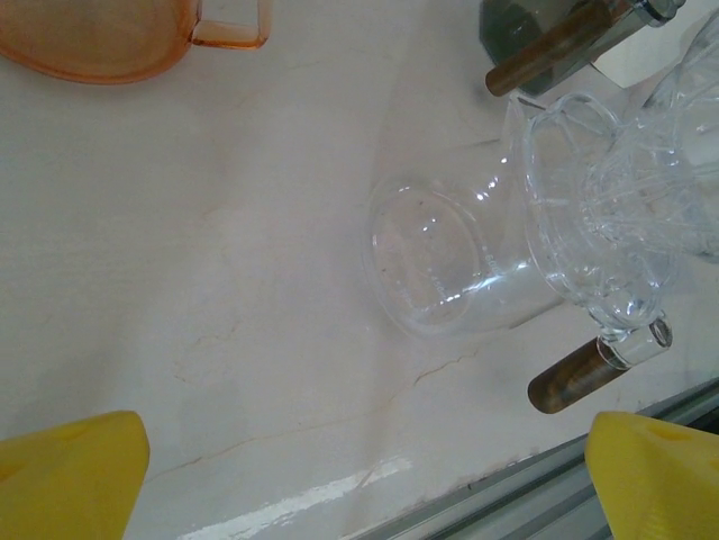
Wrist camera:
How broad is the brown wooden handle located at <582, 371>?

0.8 inches

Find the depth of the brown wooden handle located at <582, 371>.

8.6 inches

